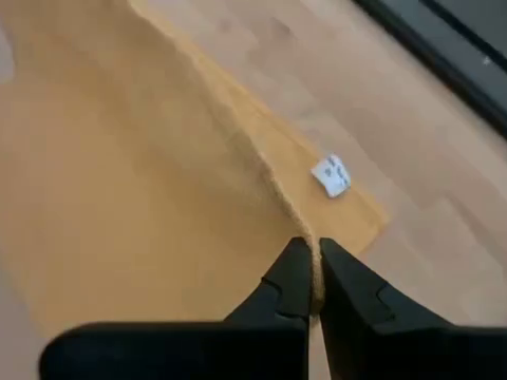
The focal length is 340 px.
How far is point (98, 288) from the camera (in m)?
0.34
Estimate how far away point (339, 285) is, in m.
0.08
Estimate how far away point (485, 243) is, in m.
0.38
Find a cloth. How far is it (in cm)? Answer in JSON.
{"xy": [133, 184], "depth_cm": 39.3}
